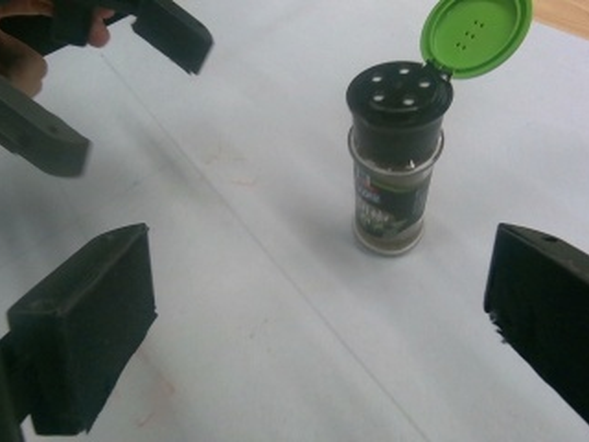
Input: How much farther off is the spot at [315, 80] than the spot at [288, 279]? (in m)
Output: About 0.099 m.
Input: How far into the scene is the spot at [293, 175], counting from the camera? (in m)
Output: Around 0.279 m.
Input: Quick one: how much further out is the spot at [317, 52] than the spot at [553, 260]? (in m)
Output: The gap is 0.278 m.
